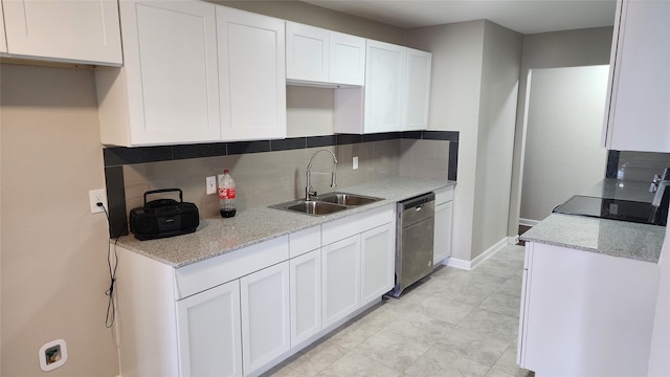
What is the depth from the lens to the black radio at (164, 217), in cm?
230.1
